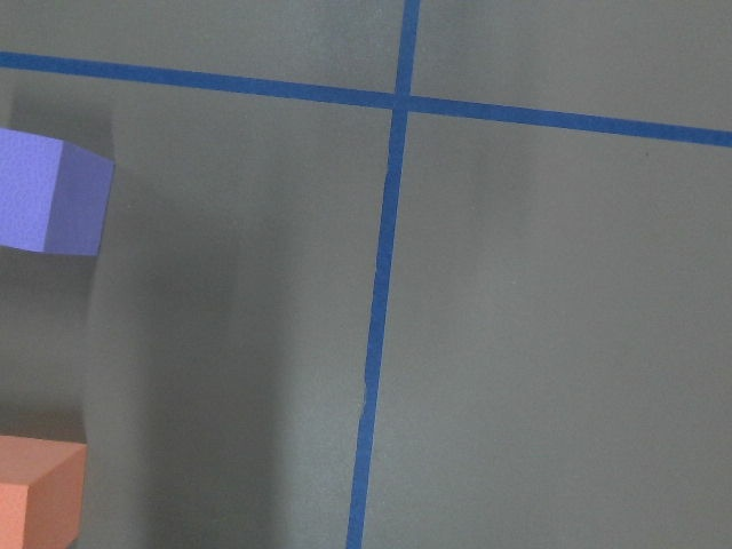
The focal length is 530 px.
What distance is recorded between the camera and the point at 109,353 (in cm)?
34.0

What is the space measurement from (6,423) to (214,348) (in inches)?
5.59

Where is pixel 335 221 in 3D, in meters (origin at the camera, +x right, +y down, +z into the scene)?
(-0.021, -0.033, 0.343)

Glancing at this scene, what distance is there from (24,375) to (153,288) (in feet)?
0.327

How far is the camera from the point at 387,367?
0.346m

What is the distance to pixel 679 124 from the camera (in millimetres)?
349

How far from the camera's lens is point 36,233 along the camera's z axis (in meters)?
0.277

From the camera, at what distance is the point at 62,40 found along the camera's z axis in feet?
1.102

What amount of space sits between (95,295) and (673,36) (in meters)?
0.414

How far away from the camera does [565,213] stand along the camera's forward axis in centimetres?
34.8

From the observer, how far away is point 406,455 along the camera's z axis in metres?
0.347

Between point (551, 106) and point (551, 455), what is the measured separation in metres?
0.230

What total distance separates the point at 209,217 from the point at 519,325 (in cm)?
21.4

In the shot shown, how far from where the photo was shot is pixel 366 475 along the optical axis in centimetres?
34.6

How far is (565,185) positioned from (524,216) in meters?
0.034

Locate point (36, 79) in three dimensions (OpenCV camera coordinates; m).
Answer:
(-0.211, -0.123, 0.336)

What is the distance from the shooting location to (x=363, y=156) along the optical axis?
343 mm

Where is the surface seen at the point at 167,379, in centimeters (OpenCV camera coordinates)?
(-12.9, 6.9, 34.1)
